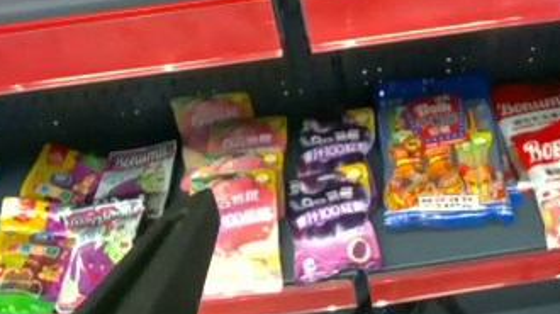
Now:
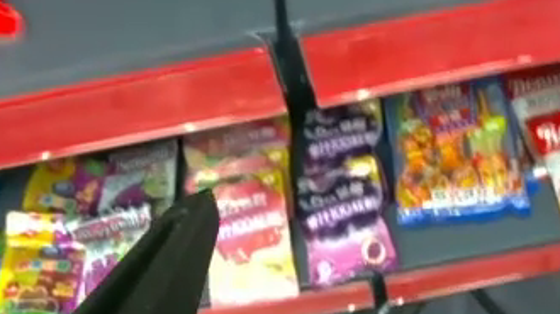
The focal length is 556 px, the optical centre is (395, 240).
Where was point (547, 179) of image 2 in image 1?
[530, 191]
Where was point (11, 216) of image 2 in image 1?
[6, 201]
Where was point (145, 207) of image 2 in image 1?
[139, 199]
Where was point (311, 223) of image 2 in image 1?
[300, 222]
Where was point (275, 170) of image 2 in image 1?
[269, 170]
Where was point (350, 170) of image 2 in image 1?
[341, 175]
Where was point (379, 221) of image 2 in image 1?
[366, 222]
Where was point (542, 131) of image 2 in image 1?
[526, 146]
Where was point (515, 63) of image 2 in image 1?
[493, 23]
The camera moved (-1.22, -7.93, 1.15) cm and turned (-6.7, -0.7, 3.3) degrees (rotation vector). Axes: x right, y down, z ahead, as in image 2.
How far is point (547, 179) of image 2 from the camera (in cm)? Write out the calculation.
Same point in image 1: (530, 191)
Lens distortion: small
Without the rotation = (530, 191) rotated by (6.7, 0.7, -3.3) degrees = (535, 116)
Shift in y = 116 - 179 = -63 px
Pixels from centre = 116 - 240 = -124 px
Depth = (focal length × move down - pixels from centre × move ahead) / shift = (556 × (-7.93) - (-124) × 1.15) / (-63) = (-4409.08 - (-142.6)) / (-63) = -4266.48 / (-63) = 67.7 cm
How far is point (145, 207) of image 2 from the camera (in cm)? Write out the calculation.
Same point in image 1: (139, 199)
Lens distortion: small
Without the rotation = (139, 199) rotated by (6.7, 0.7, -3.3) degrees = (140, 148)
Shift in y = 148 - 207 = -59 px
Pixels from centre = 148 - 240 = -92 px
Depth = (focal length × move down - pixels from centre × move ahead) / shift = (556 × (-7.93) - (-92) × 1.15) / (-59) = (-4409.08 - (-105.8)) / (-59) = -4303.28 / (-59) = 72.9 cm
